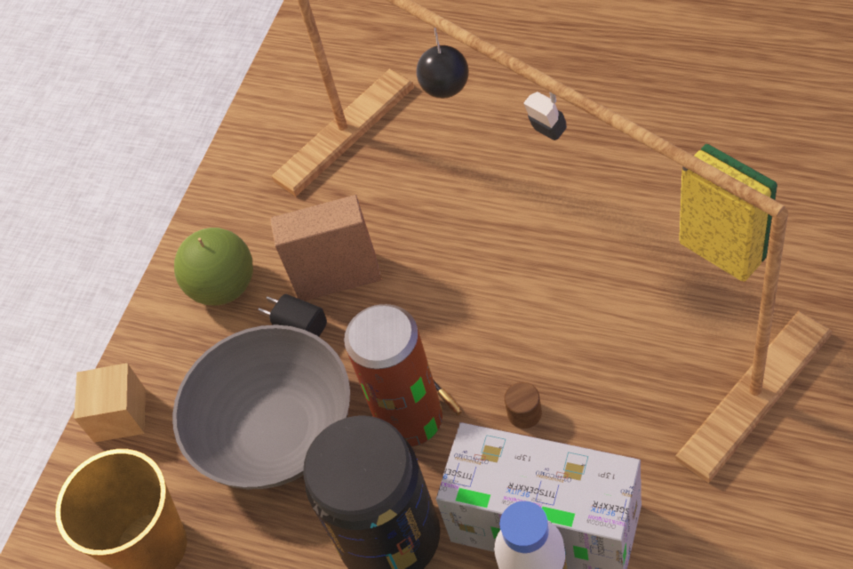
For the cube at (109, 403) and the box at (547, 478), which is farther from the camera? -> cube
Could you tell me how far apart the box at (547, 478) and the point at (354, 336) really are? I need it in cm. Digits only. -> 16.8
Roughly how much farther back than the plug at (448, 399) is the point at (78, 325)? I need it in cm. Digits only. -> 99.4
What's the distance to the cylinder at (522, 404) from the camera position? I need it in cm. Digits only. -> 95.7
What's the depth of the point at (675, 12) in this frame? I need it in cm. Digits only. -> 119.2
